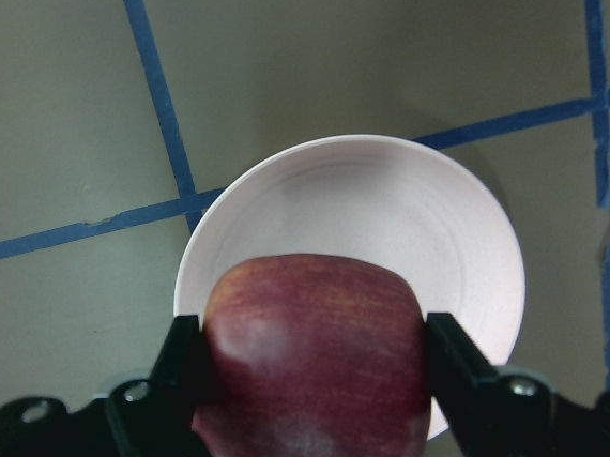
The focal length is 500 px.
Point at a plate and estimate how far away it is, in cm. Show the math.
Position in the image: (385, 201)
Edges: (206, 213), (521, 262)
Apparent span = sqrt((521 - 206)^2 + (262 - 213)^2) = 319 px
Actual span: about 17.5 cm
Depth = focal length * actual span / apparent span = 500 * 17.5 / 319 = 27.4 cm
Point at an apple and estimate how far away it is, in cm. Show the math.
Position in the image: (316, 335)
Edges: (213, 364), (424, 364)
Apparent span = 424 - 213 = 211 px
Actual span: about 6.0 cm
Depth = focal length * actual span / apparent span = 500 * 6.0 / 211 = 14.2 cm
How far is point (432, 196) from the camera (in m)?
0.282
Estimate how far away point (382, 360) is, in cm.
13.8
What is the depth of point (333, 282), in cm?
14.9
